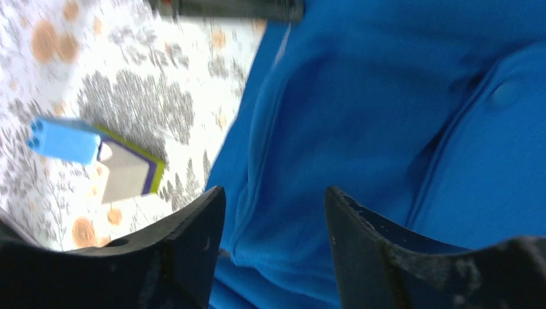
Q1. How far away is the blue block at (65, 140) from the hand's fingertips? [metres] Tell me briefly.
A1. The separation between the fingertips and the blue block at (65, 140) measures 0.216 m.

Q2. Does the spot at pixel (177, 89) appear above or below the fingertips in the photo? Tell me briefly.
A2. In the photo, the spot at pixel (177, 89) is above the fingertips.

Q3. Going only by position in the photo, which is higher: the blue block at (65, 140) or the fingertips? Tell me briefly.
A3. The blue block at (65, 140) is higher in the photo.

